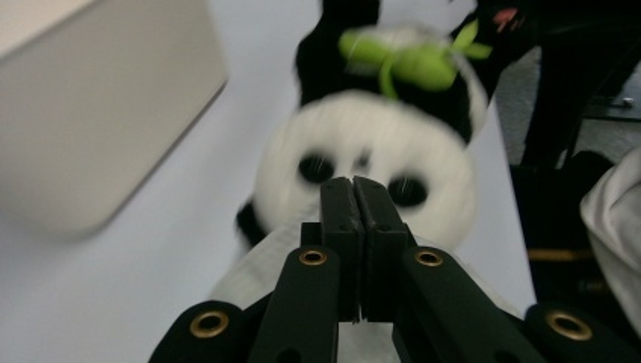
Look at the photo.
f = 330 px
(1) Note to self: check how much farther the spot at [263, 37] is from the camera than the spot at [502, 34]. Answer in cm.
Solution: roughly 18.6 cm
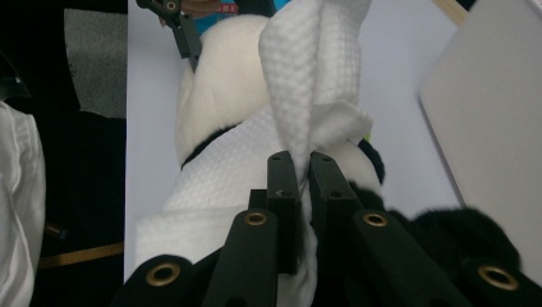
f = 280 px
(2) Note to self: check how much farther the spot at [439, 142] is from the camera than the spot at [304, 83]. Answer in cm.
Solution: roughly 19.5 cm
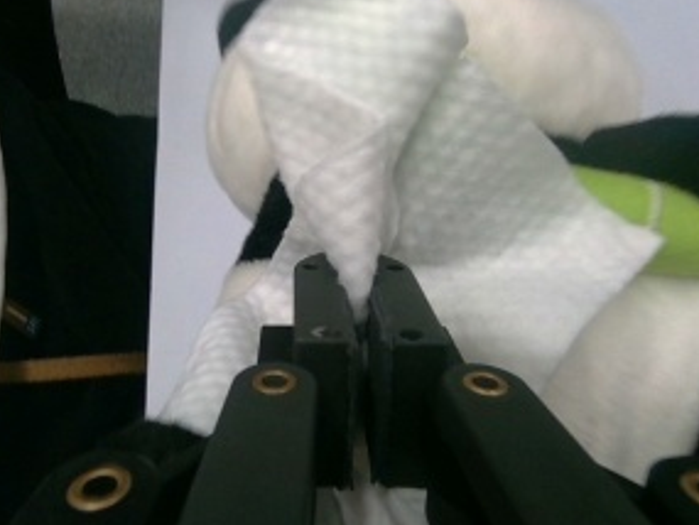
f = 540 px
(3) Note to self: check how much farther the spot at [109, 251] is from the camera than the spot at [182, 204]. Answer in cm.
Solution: roughly 7.7 cm
